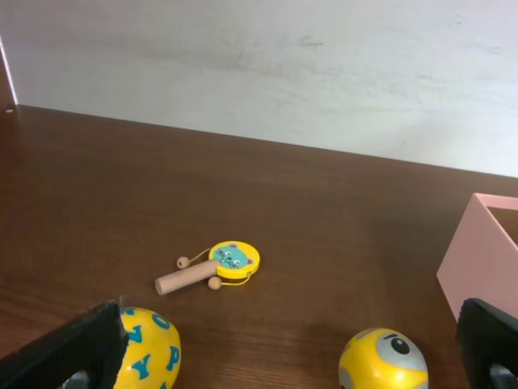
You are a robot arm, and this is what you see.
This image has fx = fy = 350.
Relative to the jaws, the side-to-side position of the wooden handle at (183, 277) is 10 centimeters left.
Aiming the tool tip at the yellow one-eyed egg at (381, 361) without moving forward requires 5 centimeters right and 11 centimeters down.
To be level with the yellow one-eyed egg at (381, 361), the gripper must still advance 8 centimeters.
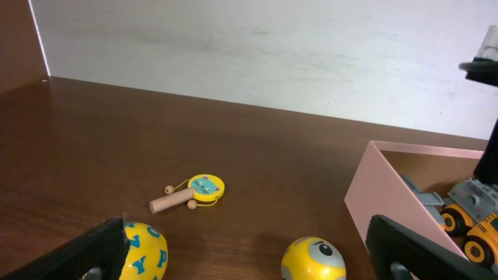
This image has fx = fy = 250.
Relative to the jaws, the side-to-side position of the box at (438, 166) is 25 centimeters right.
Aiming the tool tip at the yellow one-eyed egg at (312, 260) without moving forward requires 5 centimeters right and 12 centimeters down.
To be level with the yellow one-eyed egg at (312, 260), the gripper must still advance 8 centimeters.
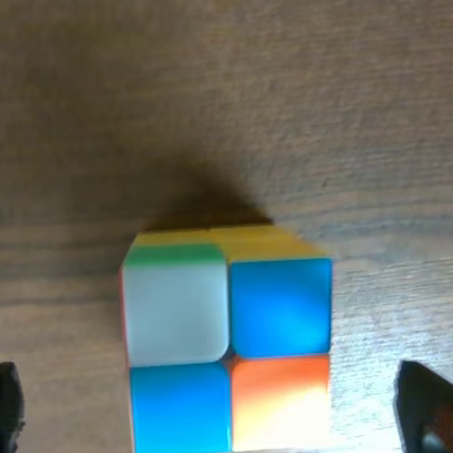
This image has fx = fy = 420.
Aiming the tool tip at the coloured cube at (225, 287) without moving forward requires 1 centimeter right and 2 centimeters up.
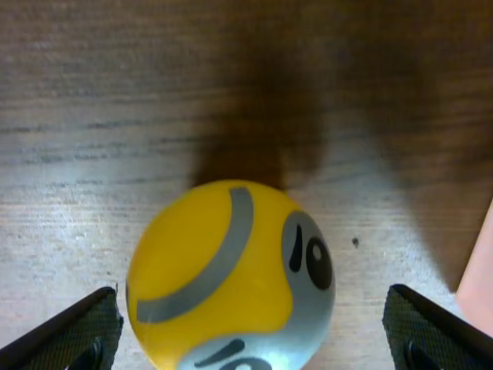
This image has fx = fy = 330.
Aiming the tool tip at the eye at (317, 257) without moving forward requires 2 centimeters right and 2 centimeters up.
